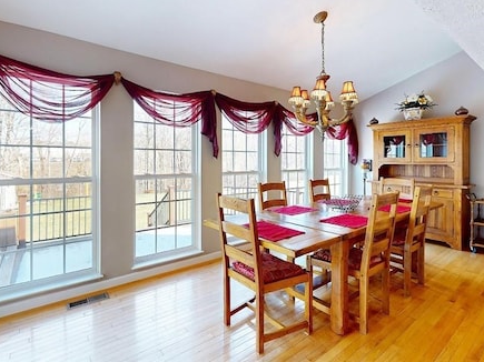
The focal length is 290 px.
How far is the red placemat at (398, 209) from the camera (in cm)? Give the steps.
Opposite edges: (378, 206), (410, 210)
Real size ≈ 31.9 cm
Size in the image = √((410 − 378)² + (210 − 206)²) = 32 px
Depth = focal length × real size / size in the image = 290 × 31.9 / 32 = 289.1 cm
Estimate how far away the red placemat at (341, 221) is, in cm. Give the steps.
Opposite edges: (322, 219), (366, 225)
Real size ≈ 36.7 cm
Size in the image = √((366 − 322)² + (225 − 219)²) = 44 px
Depth = focal length × real size / size in the image = 290 × 36.7 / 44 = 241.9 cm
